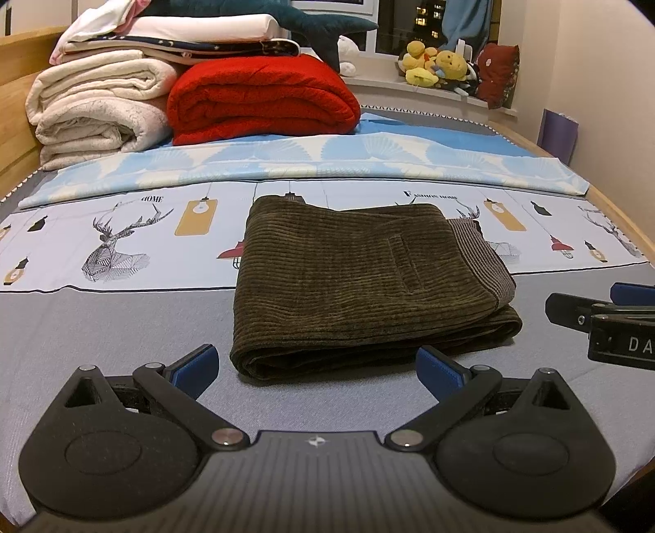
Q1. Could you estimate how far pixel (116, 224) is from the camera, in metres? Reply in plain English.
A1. Pixel (116, 224) has a depth from the camera of 0.475m.

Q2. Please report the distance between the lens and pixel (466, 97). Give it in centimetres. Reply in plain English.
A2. In camera coordinates, pixel (466, 97) has a depth of 119.3cm.

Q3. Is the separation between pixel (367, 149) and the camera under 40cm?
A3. no

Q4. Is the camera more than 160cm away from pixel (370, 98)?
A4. no

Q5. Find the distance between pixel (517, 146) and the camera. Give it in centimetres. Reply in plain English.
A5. From where the picture was taken, pixel (517, 146) is about 104.1cm away.

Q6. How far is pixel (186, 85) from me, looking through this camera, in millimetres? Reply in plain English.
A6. The camera is separated from pixel (186, 85) by 665mm.

